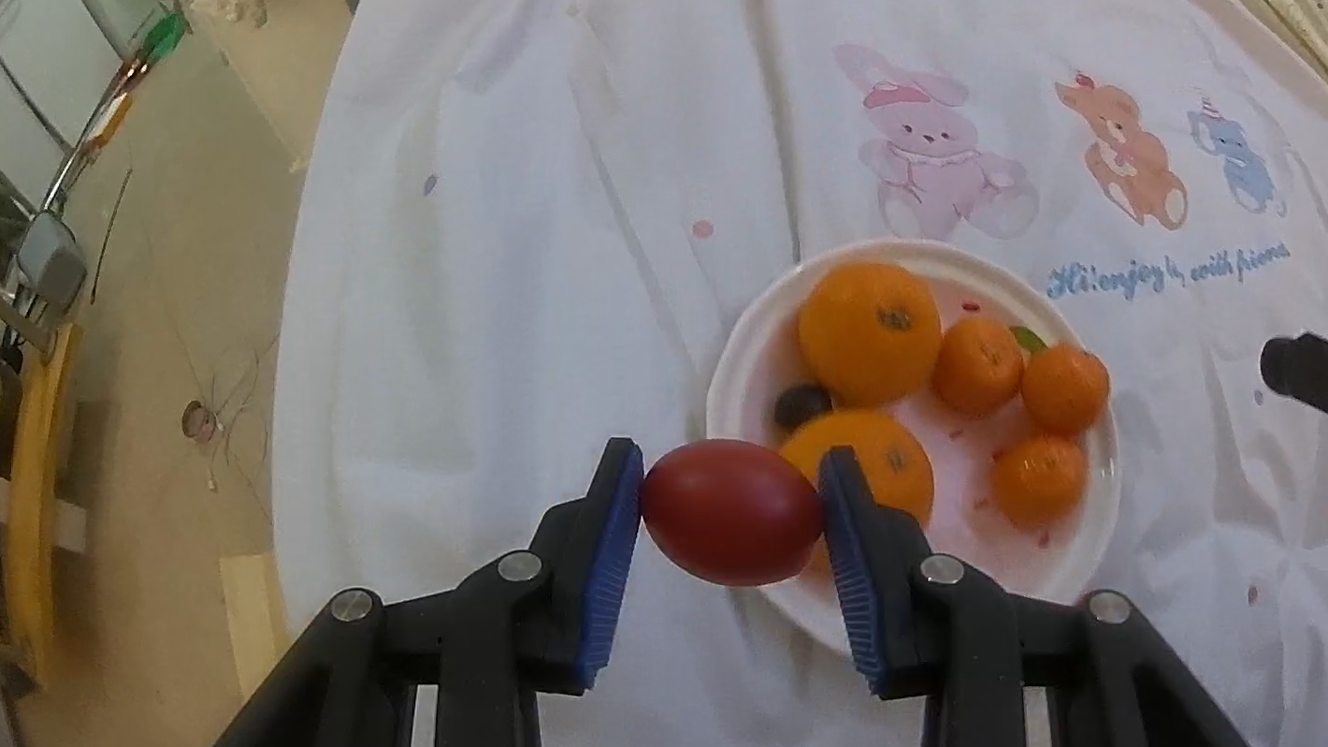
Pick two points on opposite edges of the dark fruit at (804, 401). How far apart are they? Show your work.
Actual size ≈ 2.5 cm
Opposite edges: (774, 418), (826, 390)
Size in pixels = √((826 − 774)² + (418 − 390)²) = 59 px
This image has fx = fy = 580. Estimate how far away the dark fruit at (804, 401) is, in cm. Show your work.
Depth = focal length × actual size / size in pixels = 580 × 2.5 / 59 = 24.6 cm
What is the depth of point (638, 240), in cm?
27.3
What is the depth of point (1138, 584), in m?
0.211
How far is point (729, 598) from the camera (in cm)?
20.4
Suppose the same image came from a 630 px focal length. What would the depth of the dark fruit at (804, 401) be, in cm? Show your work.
Depth = focal length × actual size / size in pixels = 630 × 2.5 / 59 = 26.7 cm
